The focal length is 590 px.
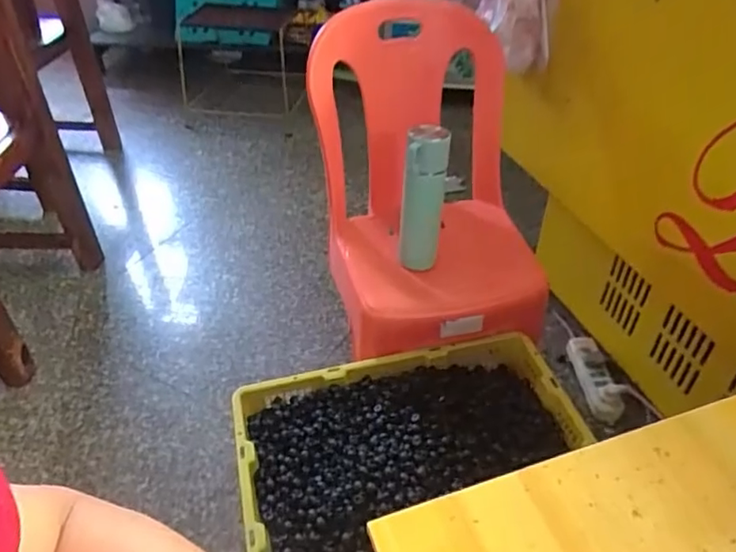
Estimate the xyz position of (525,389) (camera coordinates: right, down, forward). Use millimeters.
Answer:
(241, 174, 901)

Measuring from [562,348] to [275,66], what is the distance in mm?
1415

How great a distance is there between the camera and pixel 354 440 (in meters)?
0.832

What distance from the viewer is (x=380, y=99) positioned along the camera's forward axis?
1.078 meters

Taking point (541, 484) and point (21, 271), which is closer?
point (541, 484)

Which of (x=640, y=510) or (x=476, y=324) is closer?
(x=640, y=510)

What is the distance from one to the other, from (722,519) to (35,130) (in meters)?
1.408

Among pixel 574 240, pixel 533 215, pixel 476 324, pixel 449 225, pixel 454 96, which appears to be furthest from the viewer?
pixel 454 96

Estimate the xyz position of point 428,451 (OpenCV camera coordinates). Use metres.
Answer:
(0.083, 0.241, 0.805)

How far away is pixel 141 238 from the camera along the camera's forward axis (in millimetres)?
1658

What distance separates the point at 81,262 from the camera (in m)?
1.533

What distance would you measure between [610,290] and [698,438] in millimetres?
701

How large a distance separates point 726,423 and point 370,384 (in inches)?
20.63

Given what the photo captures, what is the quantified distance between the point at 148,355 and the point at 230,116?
3.302 feet

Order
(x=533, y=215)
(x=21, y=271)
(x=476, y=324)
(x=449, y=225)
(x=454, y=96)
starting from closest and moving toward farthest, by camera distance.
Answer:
(x=476, y=324) → (x=449, y=225) → (x=21, y=271) → (x=533, y=215) → (x=454, y=96)

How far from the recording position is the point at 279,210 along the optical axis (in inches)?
63.41

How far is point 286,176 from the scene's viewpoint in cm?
172.3

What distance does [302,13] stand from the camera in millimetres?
2008

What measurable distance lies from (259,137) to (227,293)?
28.97 inches

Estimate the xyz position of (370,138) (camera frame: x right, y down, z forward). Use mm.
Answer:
(6, -274, 1170)

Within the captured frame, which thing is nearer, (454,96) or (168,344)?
(168,344)

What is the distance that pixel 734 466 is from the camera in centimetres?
44.3

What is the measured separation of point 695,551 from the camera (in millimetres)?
402
